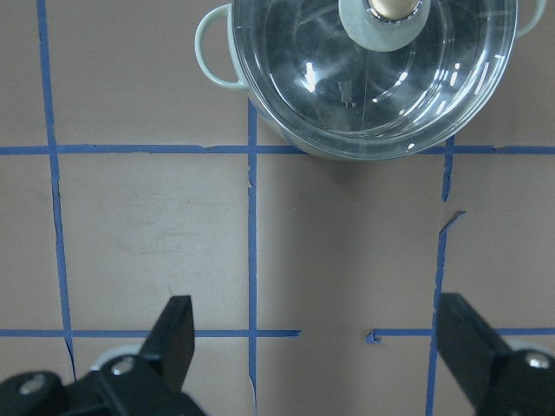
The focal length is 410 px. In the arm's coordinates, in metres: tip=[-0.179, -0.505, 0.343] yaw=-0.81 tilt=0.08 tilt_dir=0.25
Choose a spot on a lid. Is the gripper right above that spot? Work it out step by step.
Lid: at (359, 103)
Going straight down, the gripper lands at: (289, 200)
Error right in the image ~ 0.074 m
Error up in the image ~ 0.110 m
Image right, in the arm's axes = (cos(yaw), sin(yaw)) = (cos(-0.81), sin(-0.81)) = (0.689, -0.724)
Image up, in the arm's axes = (-sin(yaw), cos(yaw)) = (0.724, 0.689)
Move = error right * image right + error up * image up = 0.074 * (0.689, -0.724) + 0.110 * (0.724, 0.689) = (0.131, 0.022) m
Goal = tip + move = (-0.179, -0.505) + (0.131, 0.022) = (-0.048, -0.483) m
Distance to move = sqrt(0.131**2 + 0.022**2) = 0.133 m
Lined up (within 0.02 m)? 0.133 >= 0.02, so no
